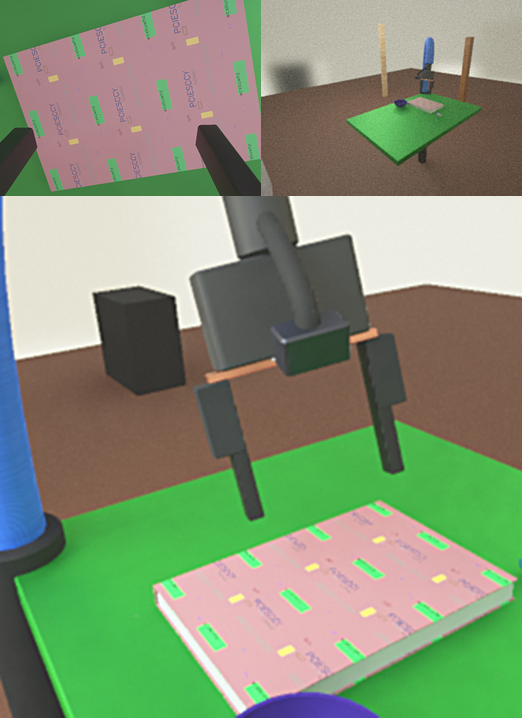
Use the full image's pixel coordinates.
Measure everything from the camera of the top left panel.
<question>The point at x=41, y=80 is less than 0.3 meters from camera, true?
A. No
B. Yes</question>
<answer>B.</answer>
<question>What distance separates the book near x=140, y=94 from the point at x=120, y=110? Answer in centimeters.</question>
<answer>2.6 centimeters</answer>
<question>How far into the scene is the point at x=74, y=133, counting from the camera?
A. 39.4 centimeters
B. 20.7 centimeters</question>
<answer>B.</answer>
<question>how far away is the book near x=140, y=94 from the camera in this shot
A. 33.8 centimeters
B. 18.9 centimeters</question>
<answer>B.</answer>
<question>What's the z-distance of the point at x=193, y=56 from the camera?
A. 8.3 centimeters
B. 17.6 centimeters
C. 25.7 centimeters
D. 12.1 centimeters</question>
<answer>B.</answer>
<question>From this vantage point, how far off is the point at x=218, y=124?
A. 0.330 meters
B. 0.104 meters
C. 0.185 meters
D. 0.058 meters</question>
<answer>C.</answer>
